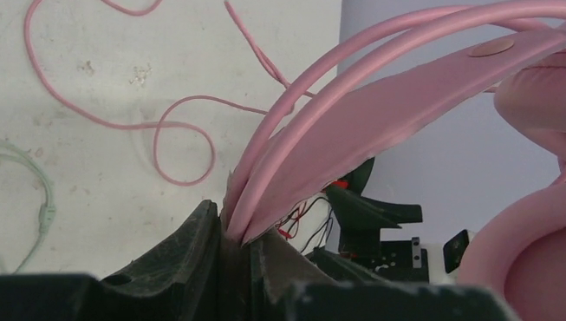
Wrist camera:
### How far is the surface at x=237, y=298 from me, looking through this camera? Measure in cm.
10.6 cm

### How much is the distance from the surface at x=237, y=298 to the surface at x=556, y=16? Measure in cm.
11.7 cm

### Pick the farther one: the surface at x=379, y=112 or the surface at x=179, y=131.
the surface at x=179, y=131

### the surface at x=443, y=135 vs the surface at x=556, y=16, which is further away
the surface at x=443, y=135

